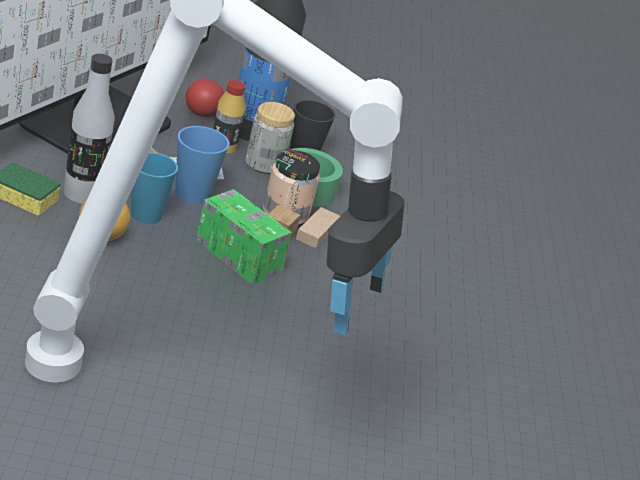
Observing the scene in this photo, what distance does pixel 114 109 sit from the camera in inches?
80.94

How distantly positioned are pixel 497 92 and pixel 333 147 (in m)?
0.503

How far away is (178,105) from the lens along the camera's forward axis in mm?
2138

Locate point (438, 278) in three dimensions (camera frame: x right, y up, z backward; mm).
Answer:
(184, -60, -1878)

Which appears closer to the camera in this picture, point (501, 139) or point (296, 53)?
point (296, 53)

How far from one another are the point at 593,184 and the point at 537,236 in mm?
263

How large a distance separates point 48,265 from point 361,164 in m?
0.579

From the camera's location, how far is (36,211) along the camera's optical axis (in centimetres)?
176.9

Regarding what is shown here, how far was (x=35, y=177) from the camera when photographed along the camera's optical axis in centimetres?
179.6

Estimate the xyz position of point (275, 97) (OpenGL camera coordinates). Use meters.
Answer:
(-0.075, 0.242, -2.049)

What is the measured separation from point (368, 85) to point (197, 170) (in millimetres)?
621

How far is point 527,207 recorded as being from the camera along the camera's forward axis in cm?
212.3

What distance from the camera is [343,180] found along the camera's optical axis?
6.744 feet

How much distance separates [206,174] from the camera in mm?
1857

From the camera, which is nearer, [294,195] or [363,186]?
[363,186]

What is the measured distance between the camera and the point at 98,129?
5.763ft

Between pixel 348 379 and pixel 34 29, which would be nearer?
pixel 348 379
